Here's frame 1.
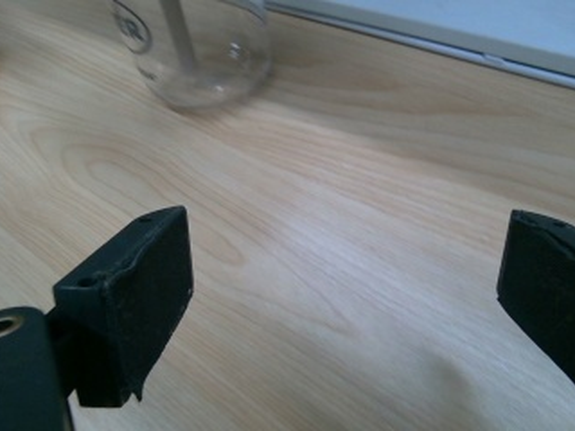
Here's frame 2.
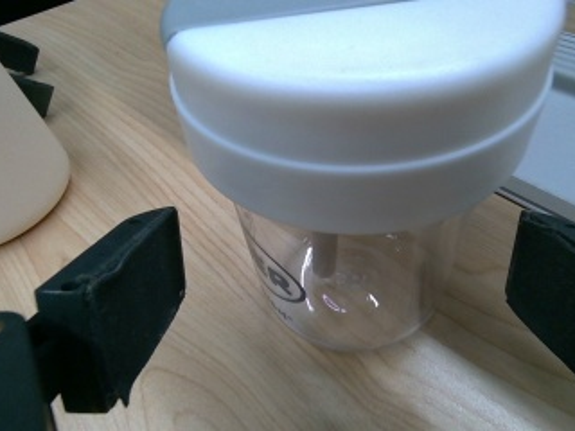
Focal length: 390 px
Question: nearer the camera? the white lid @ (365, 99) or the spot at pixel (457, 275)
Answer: white lid @ (365, 99)

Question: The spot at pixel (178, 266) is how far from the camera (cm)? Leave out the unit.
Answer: 9.3

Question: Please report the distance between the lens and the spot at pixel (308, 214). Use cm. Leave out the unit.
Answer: 7.4

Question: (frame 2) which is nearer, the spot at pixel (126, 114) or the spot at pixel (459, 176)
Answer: spot at pixel (459, 176)

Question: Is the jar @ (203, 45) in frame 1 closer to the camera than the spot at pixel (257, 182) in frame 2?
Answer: No

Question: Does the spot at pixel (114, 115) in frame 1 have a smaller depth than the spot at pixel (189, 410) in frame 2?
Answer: No

